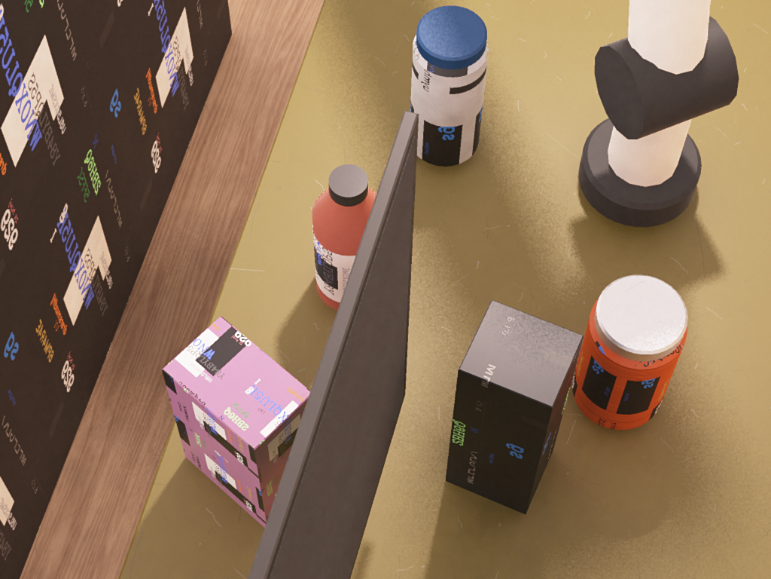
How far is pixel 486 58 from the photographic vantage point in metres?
1.20

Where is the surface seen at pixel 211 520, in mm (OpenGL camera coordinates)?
(-134, -179, -1140)

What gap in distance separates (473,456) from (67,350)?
1018 mm

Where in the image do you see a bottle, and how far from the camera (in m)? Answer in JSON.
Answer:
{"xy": [339, 229], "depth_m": 1.133}

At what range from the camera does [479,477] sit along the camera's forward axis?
1123mm

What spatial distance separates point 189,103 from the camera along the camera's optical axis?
2306mm

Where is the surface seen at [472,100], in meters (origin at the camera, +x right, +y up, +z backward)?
(0.072, 0.157, -1.228)

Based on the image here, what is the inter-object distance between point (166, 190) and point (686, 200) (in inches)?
46.85

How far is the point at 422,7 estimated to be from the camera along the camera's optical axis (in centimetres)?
139.8

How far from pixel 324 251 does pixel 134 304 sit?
3.615 feet

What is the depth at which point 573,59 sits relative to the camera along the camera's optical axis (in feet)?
4.49

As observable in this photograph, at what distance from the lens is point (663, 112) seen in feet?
3.75

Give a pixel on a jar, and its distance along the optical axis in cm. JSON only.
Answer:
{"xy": [449, 84], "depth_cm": 119.8}

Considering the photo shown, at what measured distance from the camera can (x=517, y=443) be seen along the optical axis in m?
1.04

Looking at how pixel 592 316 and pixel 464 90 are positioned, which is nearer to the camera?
pixel 592 316

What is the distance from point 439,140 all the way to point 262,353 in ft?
1.04

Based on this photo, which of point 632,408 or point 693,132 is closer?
point 632,408

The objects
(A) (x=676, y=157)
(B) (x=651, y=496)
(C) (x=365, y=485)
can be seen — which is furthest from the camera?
(A) (x=676, y=157)

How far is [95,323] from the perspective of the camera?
2080 millimetres
